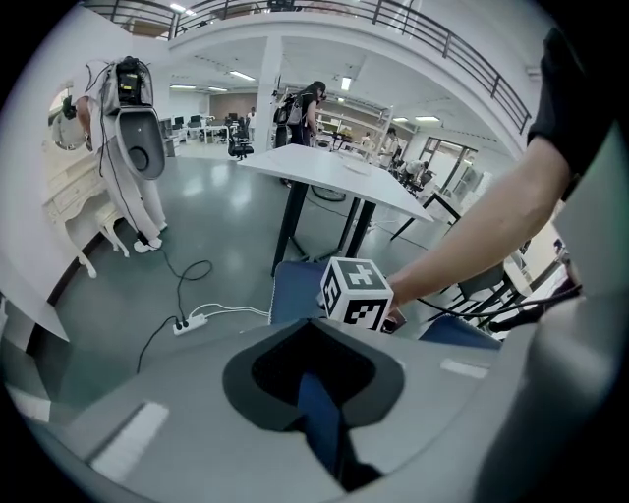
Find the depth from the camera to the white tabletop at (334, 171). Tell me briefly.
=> Close to 1.7 feet.
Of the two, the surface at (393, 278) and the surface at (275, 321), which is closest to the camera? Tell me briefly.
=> The surface at (393, 278).
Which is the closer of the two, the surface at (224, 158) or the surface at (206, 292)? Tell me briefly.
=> Should be the surface at (206, 292).
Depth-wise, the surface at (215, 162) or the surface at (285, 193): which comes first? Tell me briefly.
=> Should be the surface at (285, 193).
